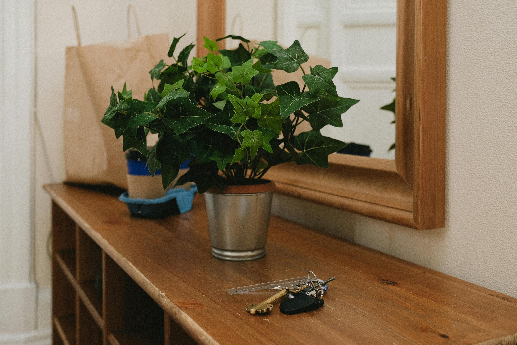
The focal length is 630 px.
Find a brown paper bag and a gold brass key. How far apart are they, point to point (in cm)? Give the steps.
Brown paper bag: pixel (94, 100), depth ≈ 157.4 cm
Gold brass key: pixel (270, 301), depth ≈ 83.8 cm
Gap across the image ≈ 55.0 cm
Depth gap = 157.4 - 83.8 = 73.6 cm
Straight-line distance = sqrt(gap across the image^2 + depth gap^2) = sqrt(55.0^2 + 73.6^2) = 91.9 cm
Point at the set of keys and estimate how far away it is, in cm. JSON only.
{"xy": [295, 289], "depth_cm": 87.5}
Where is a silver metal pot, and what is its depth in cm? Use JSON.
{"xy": [238, 224], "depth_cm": 100.4}
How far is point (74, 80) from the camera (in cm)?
167.0
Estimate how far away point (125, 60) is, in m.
1.566
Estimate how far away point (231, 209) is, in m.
1.003
